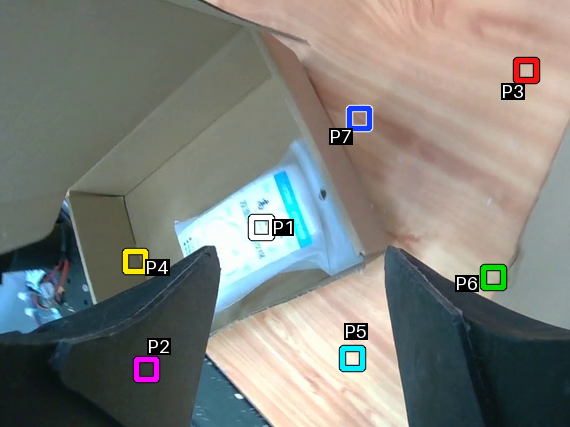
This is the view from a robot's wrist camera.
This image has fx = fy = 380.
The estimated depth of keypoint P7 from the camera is 30 cm.
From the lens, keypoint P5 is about 30 cm away.
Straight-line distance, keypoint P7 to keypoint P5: 19 cm.
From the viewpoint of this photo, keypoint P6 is 25 cm away.
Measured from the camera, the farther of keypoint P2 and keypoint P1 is keypoint P1.
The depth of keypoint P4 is 42 cm.
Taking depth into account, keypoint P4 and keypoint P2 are 36 cm apart.
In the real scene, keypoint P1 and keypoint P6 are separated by 17 cm, point to point.
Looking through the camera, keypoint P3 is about 24 cm away.
